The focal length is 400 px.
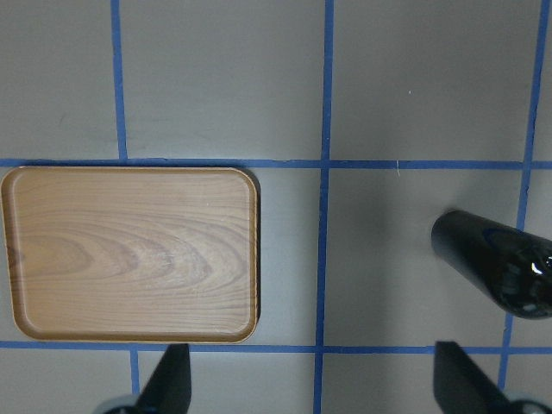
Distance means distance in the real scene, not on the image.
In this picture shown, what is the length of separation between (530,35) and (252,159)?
0.350m

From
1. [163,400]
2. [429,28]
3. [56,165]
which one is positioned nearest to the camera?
[163,400]

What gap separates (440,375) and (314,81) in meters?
0.384

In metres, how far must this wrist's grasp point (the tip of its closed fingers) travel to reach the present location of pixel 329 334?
0.377

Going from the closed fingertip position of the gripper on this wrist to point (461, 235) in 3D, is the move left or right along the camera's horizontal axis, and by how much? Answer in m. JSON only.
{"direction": "right", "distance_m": 0.182}

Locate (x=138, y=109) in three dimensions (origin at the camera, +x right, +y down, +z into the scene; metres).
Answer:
(-0.167, -0.114, 0.472)

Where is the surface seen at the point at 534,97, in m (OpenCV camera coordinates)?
(0.299, -0.128, 0.466)

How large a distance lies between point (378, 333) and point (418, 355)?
6.3cm

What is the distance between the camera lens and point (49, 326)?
1.697ft

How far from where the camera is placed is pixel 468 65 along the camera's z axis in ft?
1.512

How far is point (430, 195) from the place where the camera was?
0.488 meters

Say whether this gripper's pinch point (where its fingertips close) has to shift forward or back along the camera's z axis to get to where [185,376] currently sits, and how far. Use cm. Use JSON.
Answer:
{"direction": "back", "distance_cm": 1.9}

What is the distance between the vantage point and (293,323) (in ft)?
1.691

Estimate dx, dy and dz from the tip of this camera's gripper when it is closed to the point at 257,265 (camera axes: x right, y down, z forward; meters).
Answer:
(-0.040, 0.015, 0.339)

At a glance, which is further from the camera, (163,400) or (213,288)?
(213,288)

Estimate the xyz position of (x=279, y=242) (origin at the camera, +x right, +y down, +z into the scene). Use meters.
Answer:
(-0.001, 0.046, 0.498)

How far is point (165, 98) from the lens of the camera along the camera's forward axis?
0.470 m

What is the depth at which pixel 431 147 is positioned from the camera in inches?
18.78

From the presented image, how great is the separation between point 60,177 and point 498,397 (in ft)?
1.655

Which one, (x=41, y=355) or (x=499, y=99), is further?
(x=41, y=355)

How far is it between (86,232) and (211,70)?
0.826 feet

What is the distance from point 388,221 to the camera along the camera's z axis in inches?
19.41

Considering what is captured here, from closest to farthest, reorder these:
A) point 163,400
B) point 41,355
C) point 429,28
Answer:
point 163,400
point 429,28
point 41,355

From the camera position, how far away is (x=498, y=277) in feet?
1.126

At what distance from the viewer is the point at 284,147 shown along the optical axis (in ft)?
1.569

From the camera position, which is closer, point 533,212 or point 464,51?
point 464,51

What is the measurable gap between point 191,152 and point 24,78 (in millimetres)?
213
